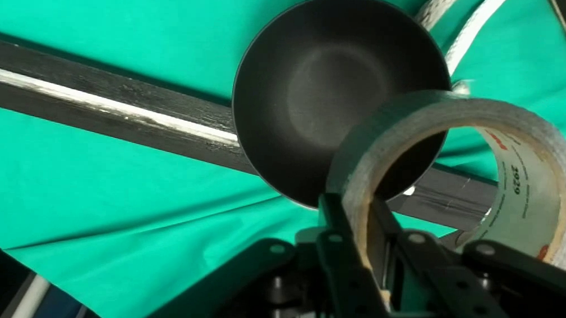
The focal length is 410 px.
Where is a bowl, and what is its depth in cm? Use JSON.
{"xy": [332, 75], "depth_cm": 36.2}
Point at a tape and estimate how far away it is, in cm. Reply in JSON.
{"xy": [528, 188], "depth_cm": 18.1}
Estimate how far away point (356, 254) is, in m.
0.118
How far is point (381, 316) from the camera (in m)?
0.087
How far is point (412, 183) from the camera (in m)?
0.369
